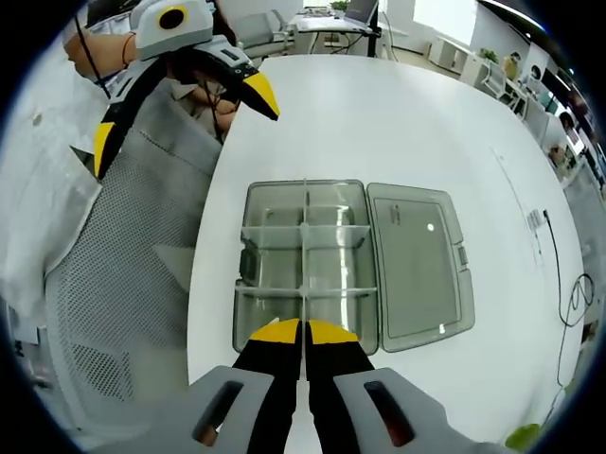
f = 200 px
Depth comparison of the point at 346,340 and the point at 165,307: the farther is the point at 165,307.
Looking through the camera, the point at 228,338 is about 17.9 cm away.
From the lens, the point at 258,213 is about 21.6 cm away.
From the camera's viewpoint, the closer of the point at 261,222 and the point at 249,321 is the point at 249,321.
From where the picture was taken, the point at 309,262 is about 20.8 cm away.
